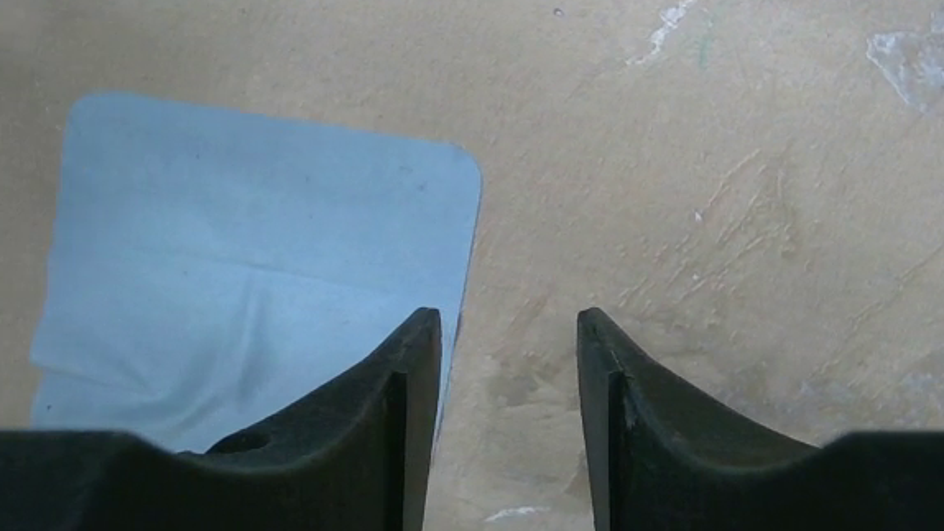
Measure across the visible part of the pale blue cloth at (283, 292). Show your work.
Real span ≈ 13.5 cm
Endpoints: (49, 256), (457, 320)
Span in the image = sqrt((457 - 49)^2 + (320 - 256)^2) = 413 px
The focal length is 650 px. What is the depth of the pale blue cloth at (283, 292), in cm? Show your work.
Distance = focal length * real span / span in the image = 650 * 13.5 / 413 = 21.2 cm
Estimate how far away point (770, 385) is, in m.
0.22
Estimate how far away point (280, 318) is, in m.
0.21
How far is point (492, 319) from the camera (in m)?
0.21
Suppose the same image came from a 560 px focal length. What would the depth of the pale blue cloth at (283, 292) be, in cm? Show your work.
Distance = focal length * real span / span in the image = 560 * 13.5 / 413 = 18.3 cm
